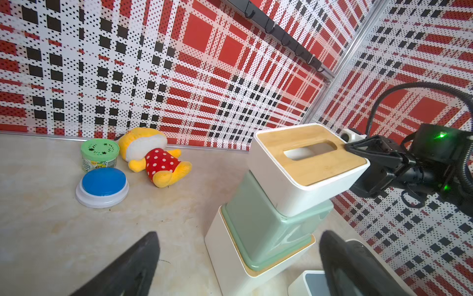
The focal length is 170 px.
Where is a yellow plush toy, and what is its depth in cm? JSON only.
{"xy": [143, 143], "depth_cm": 42.6}
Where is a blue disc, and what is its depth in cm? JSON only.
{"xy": [104, 181], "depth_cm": 34.4}
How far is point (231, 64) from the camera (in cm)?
57.0
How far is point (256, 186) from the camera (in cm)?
26.7
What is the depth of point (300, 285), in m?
0.330
